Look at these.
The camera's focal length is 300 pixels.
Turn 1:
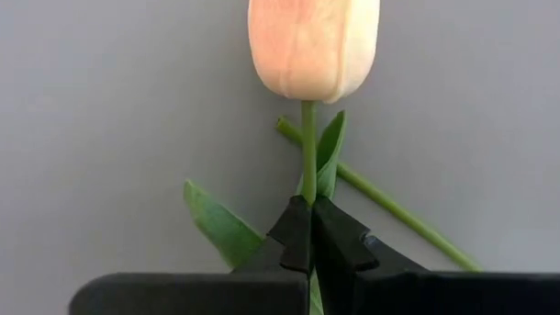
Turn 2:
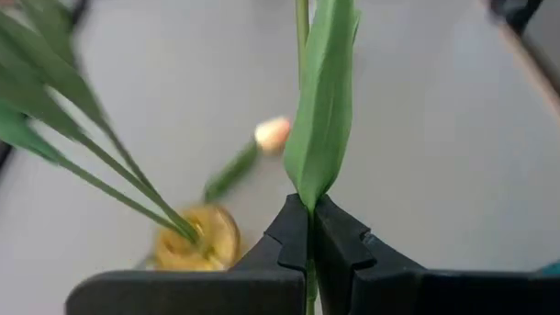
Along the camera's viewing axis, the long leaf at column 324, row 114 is 0.10 meters out.
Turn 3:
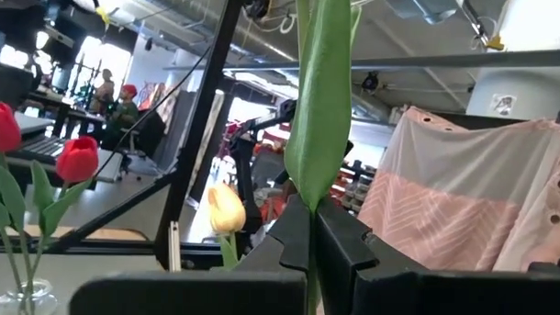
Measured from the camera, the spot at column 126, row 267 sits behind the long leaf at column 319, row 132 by 0.54 meters.
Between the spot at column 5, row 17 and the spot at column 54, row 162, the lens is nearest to the spot at column 5, row 17.
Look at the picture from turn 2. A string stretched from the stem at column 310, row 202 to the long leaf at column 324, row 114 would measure 0.03 meters.
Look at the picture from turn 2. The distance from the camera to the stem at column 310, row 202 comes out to 0.09 meters.
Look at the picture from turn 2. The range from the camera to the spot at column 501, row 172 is 0.31 meters.
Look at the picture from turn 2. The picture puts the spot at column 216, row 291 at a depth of 0.03 meters.
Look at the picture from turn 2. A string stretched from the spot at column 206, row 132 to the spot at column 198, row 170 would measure 0.06 meters.
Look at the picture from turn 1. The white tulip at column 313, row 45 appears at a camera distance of 0.08 meters.
